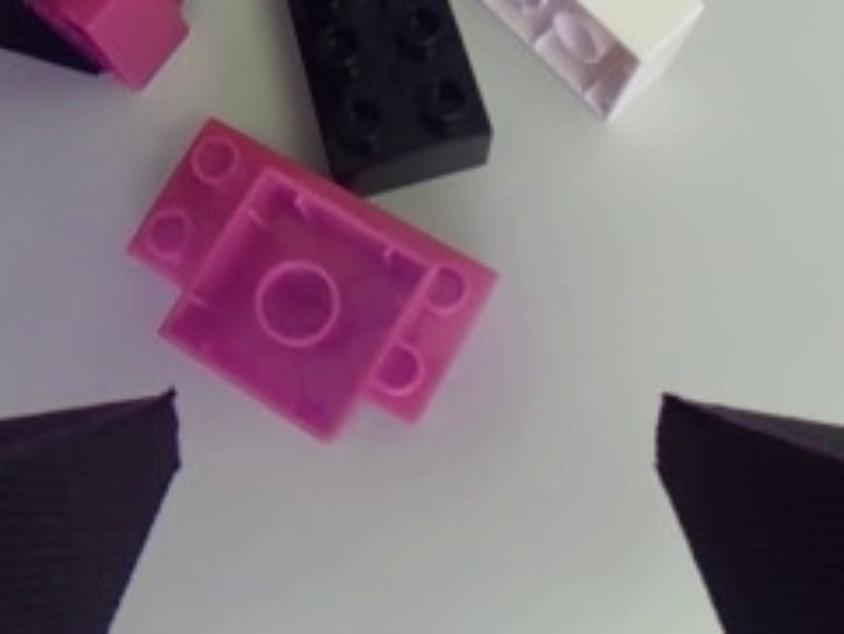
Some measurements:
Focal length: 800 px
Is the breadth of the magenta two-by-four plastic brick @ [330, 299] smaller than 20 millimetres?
no

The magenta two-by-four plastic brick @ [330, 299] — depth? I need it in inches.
about 4.7 inches

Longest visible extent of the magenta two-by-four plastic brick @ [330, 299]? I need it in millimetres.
about 60 millimetres

